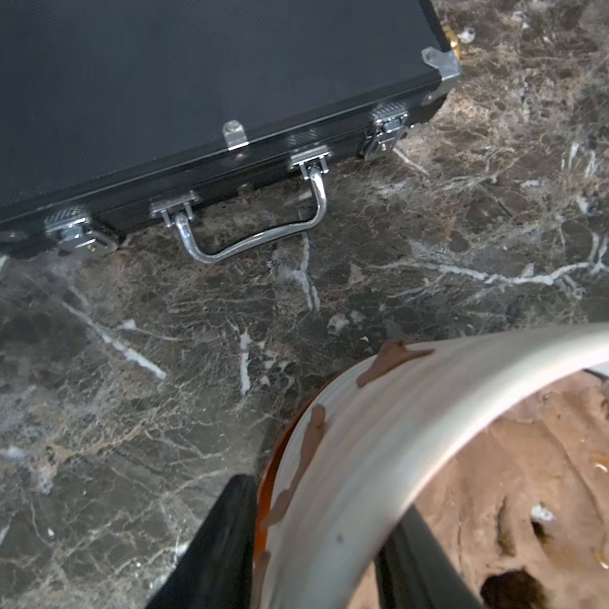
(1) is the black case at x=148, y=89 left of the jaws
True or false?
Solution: True.
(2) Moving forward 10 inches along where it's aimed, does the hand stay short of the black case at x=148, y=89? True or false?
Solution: False.
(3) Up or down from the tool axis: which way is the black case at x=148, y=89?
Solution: Up.
